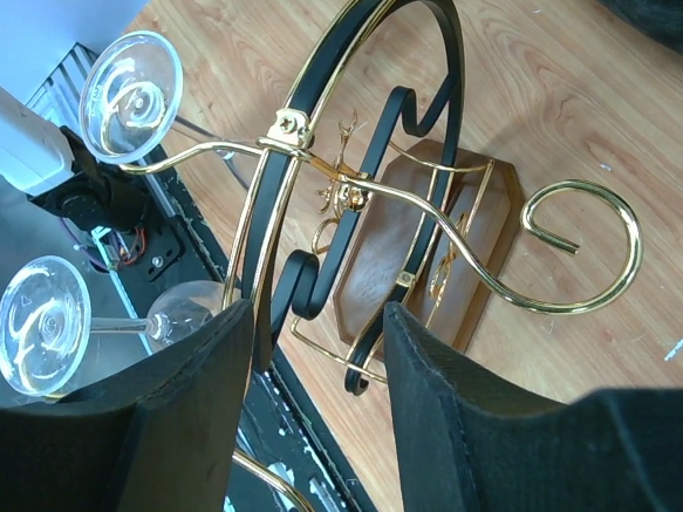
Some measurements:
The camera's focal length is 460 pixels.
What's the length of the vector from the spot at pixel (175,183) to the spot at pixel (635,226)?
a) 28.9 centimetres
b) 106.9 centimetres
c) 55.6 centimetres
c
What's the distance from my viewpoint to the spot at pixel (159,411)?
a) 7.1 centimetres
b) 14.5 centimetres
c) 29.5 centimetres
a
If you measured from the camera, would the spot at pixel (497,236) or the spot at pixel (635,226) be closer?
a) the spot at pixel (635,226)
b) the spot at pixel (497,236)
a
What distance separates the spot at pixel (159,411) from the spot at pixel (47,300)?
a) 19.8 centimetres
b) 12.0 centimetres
a
